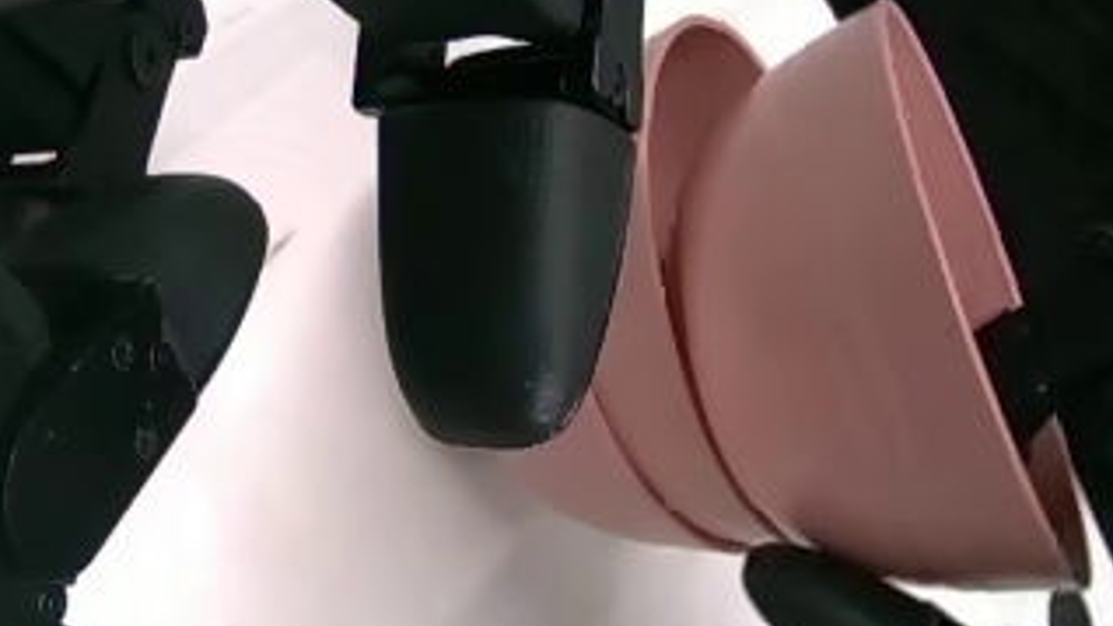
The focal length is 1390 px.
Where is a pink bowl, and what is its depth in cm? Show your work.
Location: (841, 264)
Edge pixels: (773, 70), (931, 582)
Apparent size = sqrt((931 - 773)^2 + (582 - 70)^2) = 536 px
Real size ≈ 10.5 cm
Depth = focal length * real size / apparent size = 1390 * 10.5 / 536 = 27.2 cm
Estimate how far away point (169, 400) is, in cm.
12.0
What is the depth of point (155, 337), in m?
0.118
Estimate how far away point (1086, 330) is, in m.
0.245
